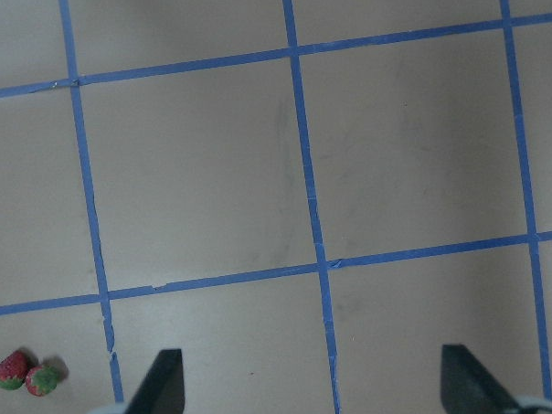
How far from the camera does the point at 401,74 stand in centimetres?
46.1

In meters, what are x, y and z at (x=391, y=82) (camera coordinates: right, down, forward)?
(0.126, -0.136, 0.461)

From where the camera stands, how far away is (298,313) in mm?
474

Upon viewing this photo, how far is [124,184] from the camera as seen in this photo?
0.466 meters

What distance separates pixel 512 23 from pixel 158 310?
19.67 inches

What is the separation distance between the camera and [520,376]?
47.8 cm

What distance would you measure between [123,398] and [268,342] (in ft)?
0.573

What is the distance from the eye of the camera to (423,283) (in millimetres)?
473

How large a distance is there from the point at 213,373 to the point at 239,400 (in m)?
0.043

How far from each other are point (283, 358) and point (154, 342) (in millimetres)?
145

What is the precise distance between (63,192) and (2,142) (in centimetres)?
8.6

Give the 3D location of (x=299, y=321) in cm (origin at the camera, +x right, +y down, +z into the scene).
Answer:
(2.6, 12.8, 47.5)

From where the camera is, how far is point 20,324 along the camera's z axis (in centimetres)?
47.3

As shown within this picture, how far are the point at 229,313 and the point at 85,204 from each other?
0.200 metres

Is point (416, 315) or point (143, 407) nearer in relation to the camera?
point (143, 407)

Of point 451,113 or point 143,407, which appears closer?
point 143,407

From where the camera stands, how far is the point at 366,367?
477 millimetres

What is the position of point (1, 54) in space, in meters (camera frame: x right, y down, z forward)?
(-0.299, -0.166, 0.459)

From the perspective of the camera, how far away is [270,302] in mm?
473

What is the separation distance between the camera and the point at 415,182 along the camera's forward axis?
0.467 m
